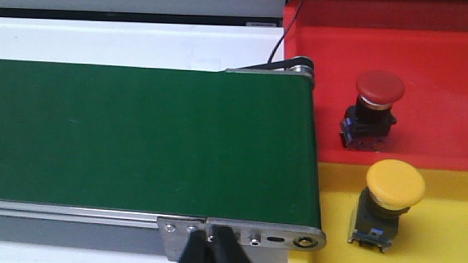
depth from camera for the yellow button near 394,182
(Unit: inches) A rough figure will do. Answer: ~11 in
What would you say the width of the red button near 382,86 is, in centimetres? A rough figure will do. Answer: ~4 cm
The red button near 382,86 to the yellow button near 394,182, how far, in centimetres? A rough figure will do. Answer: ~9 cm
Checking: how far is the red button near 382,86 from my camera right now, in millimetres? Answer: ~332 mm
